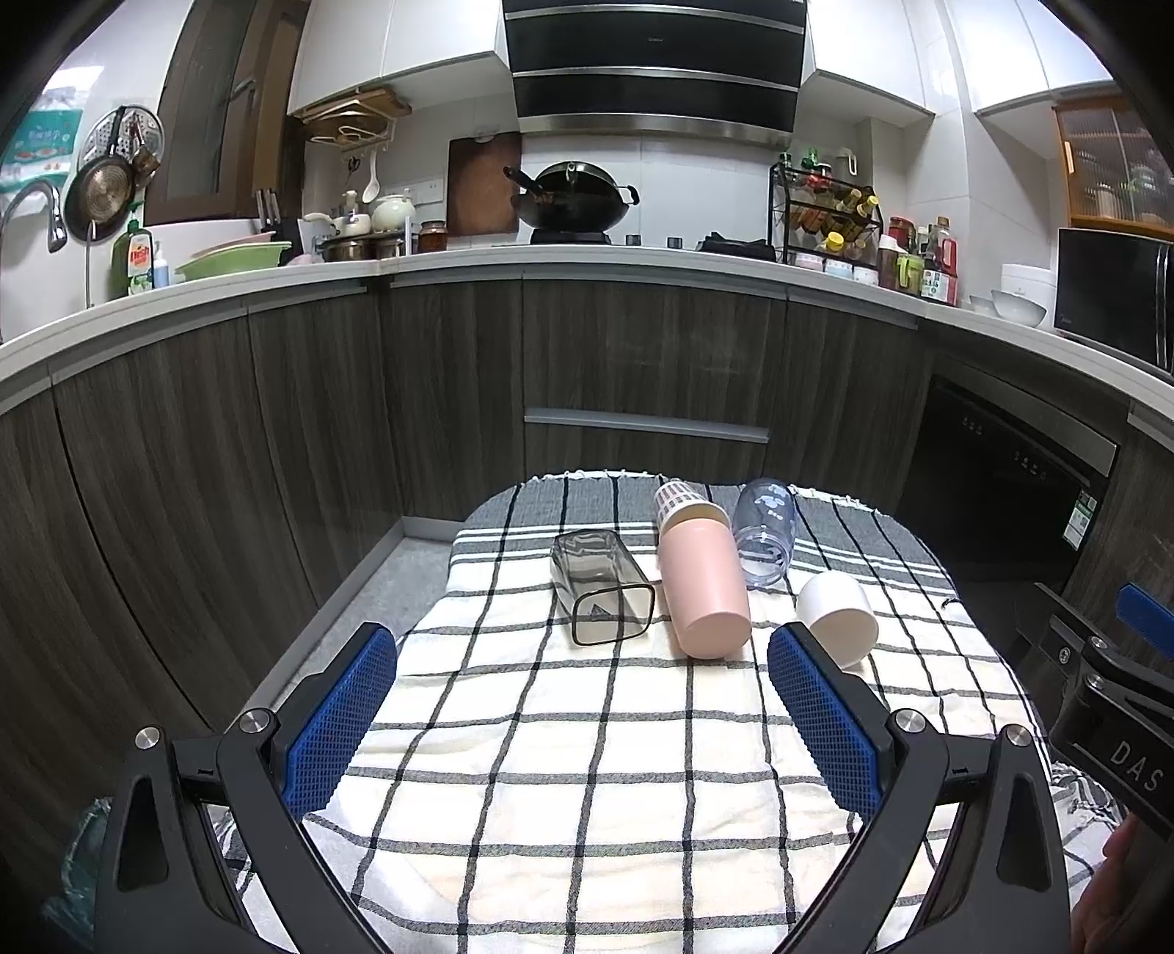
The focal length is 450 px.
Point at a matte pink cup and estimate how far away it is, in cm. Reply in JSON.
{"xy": [706, 597], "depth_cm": 32.5}
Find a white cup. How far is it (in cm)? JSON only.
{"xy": [833, 607], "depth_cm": 29.9}
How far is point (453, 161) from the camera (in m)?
1.226
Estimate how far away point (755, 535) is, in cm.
40.7
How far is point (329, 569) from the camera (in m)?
0.934
